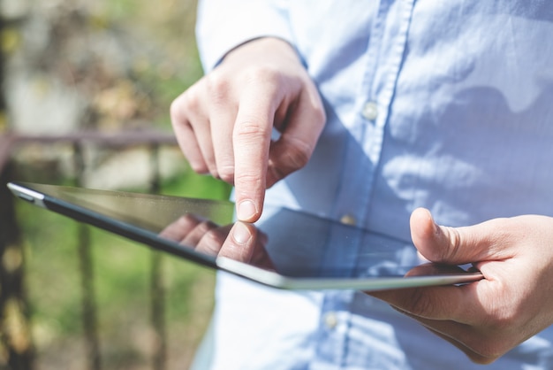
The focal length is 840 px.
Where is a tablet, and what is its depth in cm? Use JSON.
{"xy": [255, 242], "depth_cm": 39.4}
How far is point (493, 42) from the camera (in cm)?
46.4
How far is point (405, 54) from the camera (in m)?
0.49
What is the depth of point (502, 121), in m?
0.48
